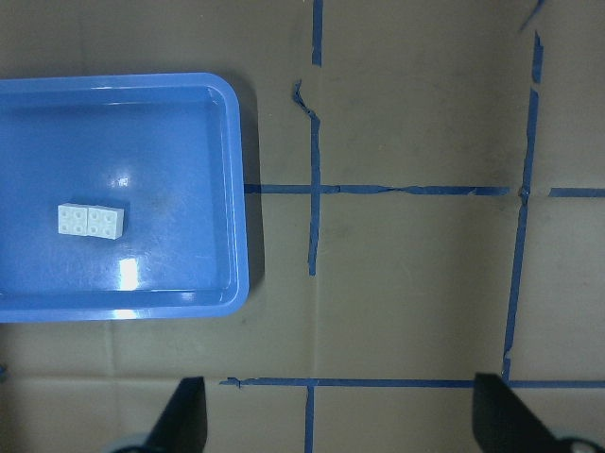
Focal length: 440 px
* **the point at <60, 339> camera range:** 530 millimeters
* **the point at <39, 129> / the point at <403, 72> distance:** 406 millimeters
* **the point at <293, 392> observed depth:** 542 millimeters
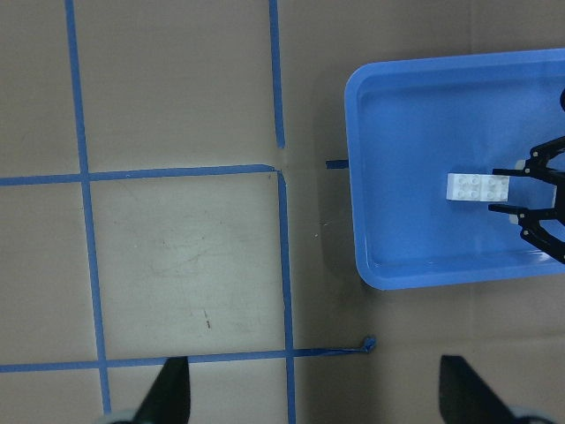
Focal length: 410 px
* **the point at <511, 301> camera range:** 530 millimeters
* **the point at <278, 231> / the point at <511, 301> distance:** 316 millimeters
* **the point at <364, 67> observed depth:** 466 millimeters
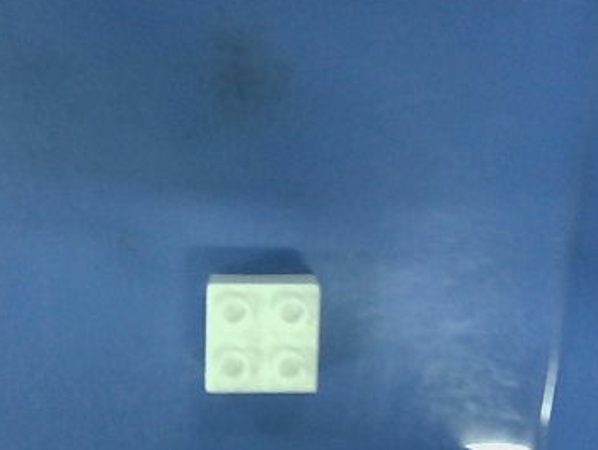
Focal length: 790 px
* **the point at <147, 232> camera range:** 254 millimeters
* **the point at <239, 86> / the point at <554, 244> distance:** 116 millimeters
* **the point at <414, 123> observed depth:** 254 millimeters
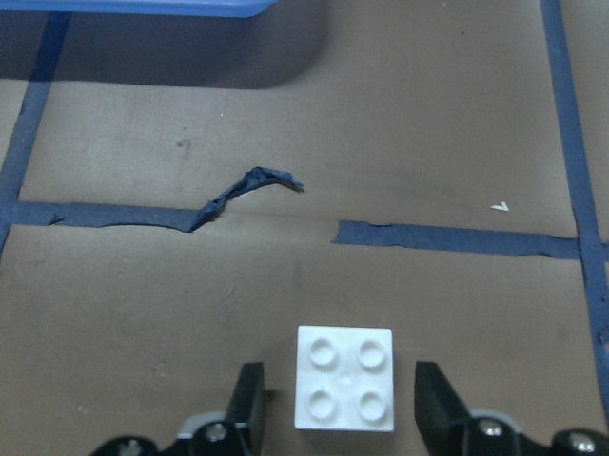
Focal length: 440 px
* **the point at <372, 21> camera range:** 215 millimeters
* **the point at <191, 209> / the point at <167, 40> distance:** 86 millimeters
* **the point at <307, 335> observed depth:** 146 millimeters
